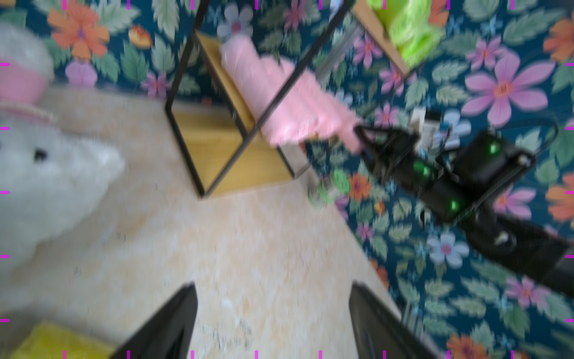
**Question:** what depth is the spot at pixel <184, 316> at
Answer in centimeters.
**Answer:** 8.5

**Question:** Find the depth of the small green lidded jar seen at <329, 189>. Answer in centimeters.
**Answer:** 54.6

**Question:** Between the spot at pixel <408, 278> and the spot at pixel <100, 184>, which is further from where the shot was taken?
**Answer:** spot at pixel <408, 278>

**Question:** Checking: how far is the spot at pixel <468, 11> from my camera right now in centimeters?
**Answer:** 47.5

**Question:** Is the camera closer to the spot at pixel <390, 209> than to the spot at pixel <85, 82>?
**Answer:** nope

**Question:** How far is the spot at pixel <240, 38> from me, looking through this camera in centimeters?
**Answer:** 28.3

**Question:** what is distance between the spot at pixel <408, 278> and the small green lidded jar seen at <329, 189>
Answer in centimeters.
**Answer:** 39.4

